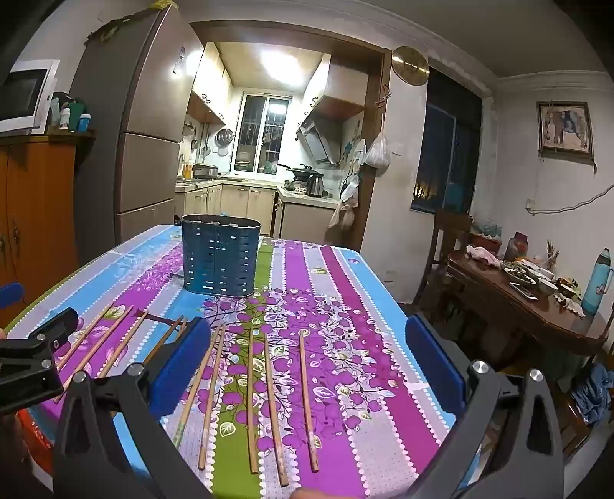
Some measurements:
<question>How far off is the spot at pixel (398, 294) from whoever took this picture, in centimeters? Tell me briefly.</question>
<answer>About 192cm from the camera.</answer>
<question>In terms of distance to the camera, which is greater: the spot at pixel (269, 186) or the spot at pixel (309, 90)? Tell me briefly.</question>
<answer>The spot at pixel (269, 186), I'd say.</answer>
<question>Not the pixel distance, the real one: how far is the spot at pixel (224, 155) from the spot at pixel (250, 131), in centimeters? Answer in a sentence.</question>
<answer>It's about 56cm.</answer>
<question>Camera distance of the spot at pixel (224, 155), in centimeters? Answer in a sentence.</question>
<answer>I'd say 319cm.</answer>
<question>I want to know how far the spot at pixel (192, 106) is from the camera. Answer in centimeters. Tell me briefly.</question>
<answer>Looks like 196cm.</answer>
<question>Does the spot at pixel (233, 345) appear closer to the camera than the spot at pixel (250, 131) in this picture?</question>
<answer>yes</answer>
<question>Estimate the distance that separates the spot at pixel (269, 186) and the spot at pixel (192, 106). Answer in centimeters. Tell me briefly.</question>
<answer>Estimated: 148cm.</answer>
